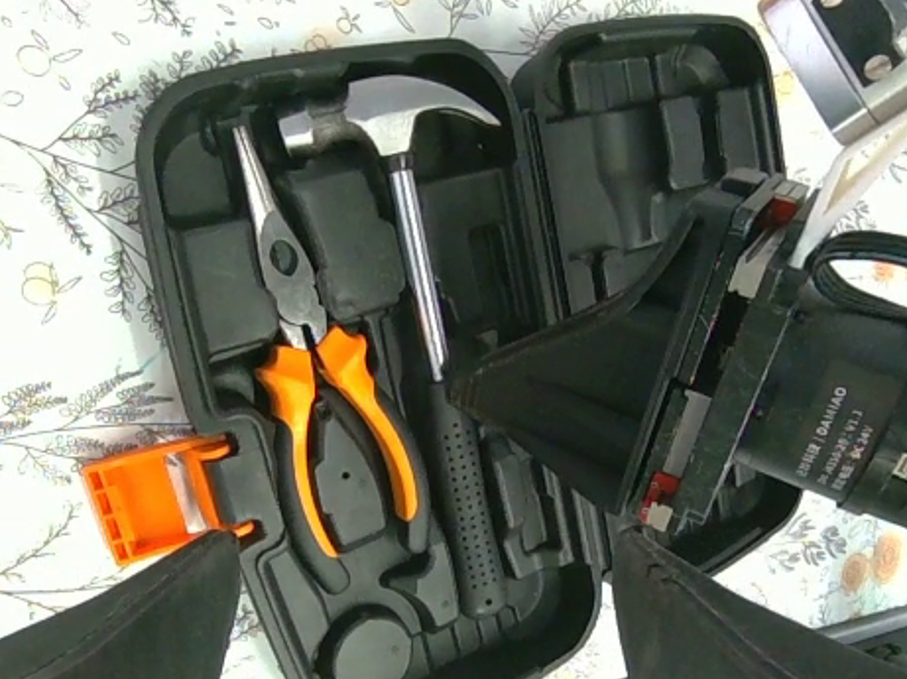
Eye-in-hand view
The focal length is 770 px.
With respect to the image's vertical axis, is the hammer at pixel [382, 109] displaced down or up from the pliers at pixel [290, 378]?
Answer: up
If the gripper wants to line up with the pliers at pixel [290, 378], which way should it move laterally?
Answer: left
As the picture shows it, must the black tool case at pixel [551, 207] be moved right or left so that it lines up with the unmoving gripper?
Answer: left
Which lateral side of the hammer at pixel [382, 109], as seen in the photo, are the fingertips on?
Answer: right
